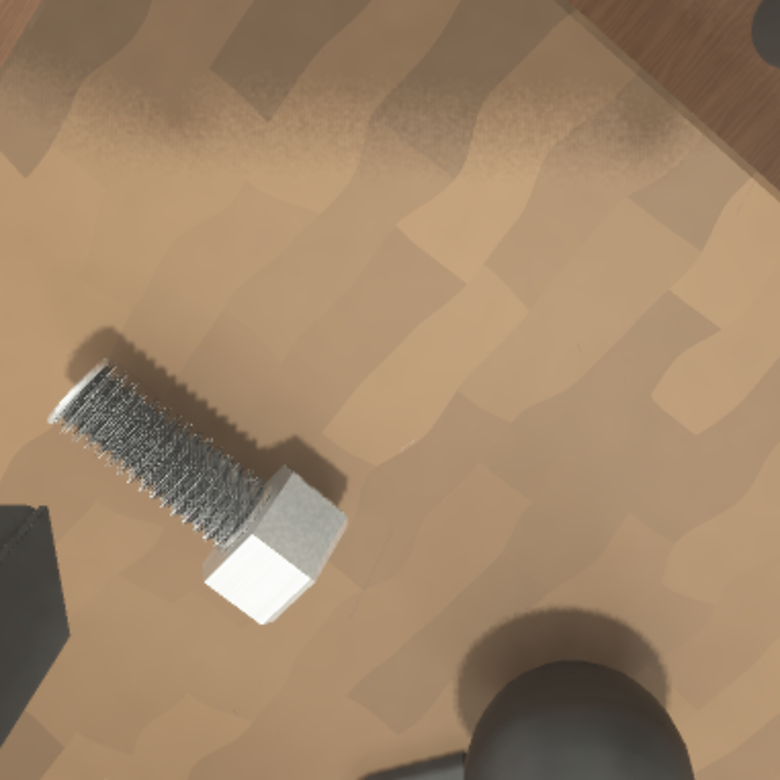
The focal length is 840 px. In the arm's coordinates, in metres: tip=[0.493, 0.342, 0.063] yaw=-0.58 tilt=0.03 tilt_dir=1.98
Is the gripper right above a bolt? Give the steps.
Bolt: at (211, 494)
Where the gripper would land: (478, 247)
Offset right in the image ≈ -0.061 m
Offset up in the image ≈ -0.056 m
Image right, in the arm's axes = (cos(yaw), sin(yaw)) = (cos(-0.58), sin(-0.58)) = (0.836, -0.548)
Image up, in the arm's axes = (-sin(yaw), cos(yaw)) = (0.548, 0.836)
Move = offset right × image right + offset up × image up = -0.061 × (0.836, -0.548) + (-0.056) × (0.548, 0.836) = (-0.082, -0.013) m
Target = tip + move = (0.493, 0.342) + (-0.082, -0.013) = (0.411, 0.329) m
Distance to move = √((-0.082)² + (-0.013)²) = 0.083 m
Lined up (within 0.02 m)? 0.083 ≥ 0.02, so no
